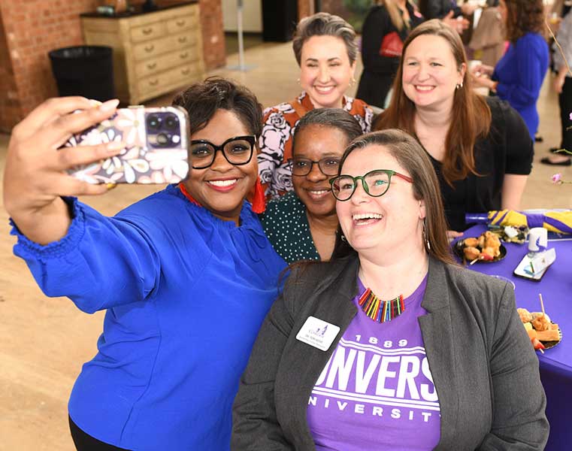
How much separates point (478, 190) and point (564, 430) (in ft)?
3.71

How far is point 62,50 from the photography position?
7027mm

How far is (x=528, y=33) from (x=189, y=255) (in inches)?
145

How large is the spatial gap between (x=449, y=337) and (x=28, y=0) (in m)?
6.61

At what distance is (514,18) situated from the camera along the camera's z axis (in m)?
4.38

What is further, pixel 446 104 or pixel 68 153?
pixel 446 104

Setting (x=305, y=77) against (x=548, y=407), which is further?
(x=305, y=77)

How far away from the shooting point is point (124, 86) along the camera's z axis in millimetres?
7566

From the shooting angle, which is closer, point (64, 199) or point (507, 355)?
point (64, 199)

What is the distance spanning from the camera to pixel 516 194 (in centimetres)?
304

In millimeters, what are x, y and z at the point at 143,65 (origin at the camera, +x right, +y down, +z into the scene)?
(-1751, -1958, 7625)

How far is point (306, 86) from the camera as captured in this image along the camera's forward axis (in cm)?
292

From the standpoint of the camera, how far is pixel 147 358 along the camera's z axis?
59.9 inches

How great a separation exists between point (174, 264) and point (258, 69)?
8.63 metres

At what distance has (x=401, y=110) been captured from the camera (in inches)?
113

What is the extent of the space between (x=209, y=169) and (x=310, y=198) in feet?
1.70

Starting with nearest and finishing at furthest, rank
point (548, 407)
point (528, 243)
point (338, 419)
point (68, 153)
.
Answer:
point (68, 153), point (338, 419), point (548, 407), point (528, 243)

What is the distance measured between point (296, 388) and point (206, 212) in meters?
0.52

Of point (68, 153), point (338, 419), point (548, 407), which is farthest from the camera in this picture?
point (548, 407)

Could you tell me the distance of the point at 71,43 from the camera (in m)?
7.31

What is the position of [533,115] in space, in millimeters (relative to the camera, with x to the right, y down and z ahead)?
(1822, -811, 4582)

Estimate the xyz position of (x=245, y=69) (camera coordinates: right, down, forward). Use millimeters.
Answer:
(-633, -2431, 9695)

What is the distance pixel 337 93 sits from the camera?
290 centimetres
